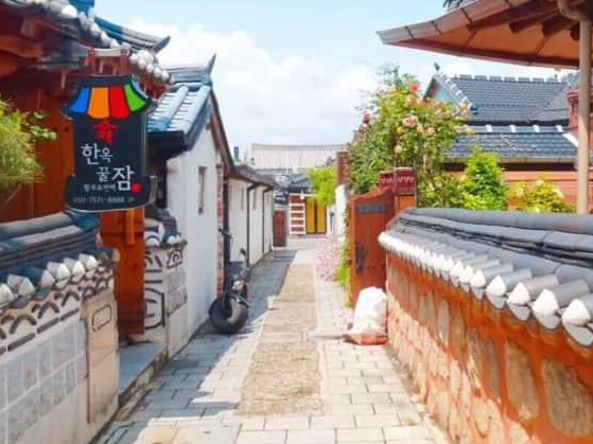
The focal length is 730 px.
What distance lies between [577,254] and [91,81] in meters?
4.35

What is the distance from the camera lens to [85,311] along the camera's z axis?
5.80m

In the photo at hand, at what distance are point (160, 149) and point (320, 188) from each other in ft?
78.8

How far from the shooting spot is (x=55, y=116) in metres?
6.39

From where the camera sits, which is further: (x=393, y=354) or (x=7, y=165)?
(x=393, y=354)

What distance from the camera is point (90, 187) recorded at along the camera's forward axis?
6.04 metres

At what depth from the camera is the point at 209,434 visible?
20.0ft

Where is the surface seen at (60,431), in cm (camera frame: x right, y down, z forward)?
(-157, 141, 522)

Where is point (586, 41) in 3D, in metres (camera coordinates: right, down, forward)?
(2.31, -1.43, 5.53)

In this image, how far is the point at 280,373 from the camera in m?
8.16

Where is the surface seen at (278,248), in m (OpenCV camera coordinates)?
(-0.72, 1.10, 31.36)

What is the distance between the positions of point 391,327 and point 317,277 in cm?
934

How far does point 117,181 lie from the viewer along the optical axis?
19.8 ft

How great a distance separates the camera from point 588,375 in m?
2.87

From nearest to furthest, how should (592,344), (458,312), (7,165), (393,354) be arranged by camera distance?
(592,344) → (7,165) → (458,312) → (393,354)

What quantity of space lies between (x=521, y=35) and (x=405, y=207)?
10.5 ft

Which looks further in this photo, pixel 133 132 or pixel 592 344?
pixel 133 132

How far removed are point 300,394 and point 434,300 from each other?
6.25 feet

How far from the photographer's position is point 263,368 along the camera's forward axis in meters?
8.47

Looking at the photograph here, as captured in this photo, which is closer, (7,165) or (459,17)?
(7,165)

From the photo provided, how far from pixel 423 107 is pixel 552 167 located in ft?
20.7

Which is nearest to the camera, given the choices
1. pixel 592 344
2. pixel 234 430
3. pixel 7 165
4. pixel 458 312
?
pixel 592 344

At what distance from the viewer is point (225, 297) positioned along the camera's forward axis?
424 inches
